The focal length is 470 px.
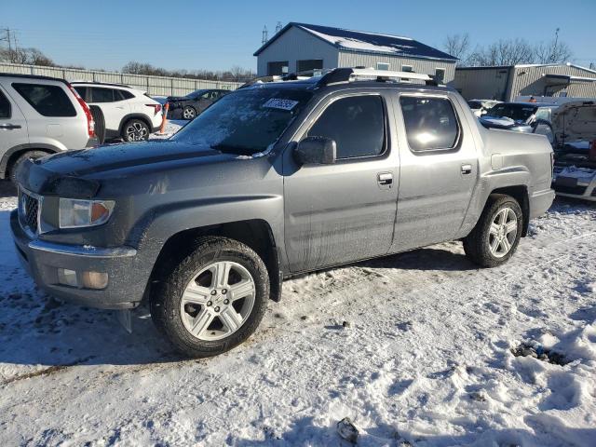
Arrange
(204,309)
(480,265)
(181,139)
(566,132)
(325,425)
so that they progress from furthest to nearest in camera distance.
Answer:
(566,132) → (480,265) → (181,139) → (204,309) → (325,425)

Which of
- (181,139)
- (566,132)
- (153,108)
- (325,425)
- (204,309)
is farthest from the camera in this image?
(153,108)

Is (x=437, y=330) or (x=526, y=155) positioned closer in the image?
(x=437, y=330)

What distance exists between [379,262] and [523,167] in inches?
71.6

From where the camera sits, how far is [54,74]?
3316 cm

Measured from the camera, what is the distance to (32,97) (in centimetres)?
714

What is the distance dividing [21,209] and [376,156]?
268 cm

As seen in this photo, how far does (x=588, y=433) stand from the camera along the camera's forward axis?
2.44 metres

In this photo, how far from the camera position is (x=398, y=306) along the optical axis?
4.02 meters

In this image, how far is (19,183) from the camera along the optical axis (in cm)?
354

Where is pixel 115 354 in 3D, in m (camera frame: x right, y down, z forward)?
(-1.23, 0.88, 3.20)

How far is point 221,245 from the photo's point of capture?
3.06 meters

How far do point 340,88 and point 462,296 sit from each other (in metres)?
2.14

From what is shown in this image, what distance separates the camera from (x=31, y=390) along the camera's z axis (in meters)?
2.80

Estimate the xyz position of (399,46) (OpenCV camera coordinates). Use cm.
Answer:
(702, -1233, 3294)

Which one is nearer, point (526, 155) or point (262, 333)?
point (262, 333)

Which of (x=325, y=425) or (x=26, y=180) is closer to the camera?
(x=325, y=425)

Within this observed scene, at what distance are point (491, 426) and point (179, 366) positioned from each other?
1.90m

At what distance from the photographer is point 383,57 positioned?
1189 inches

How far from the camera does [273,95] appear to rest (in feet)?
13.0

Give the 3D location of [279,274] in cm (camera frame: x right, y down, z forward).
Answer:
(-13, 36, 340)

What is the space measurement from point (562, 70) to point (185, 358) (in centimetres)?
4443

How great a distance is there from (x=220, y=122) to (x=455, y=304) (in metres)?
2.56
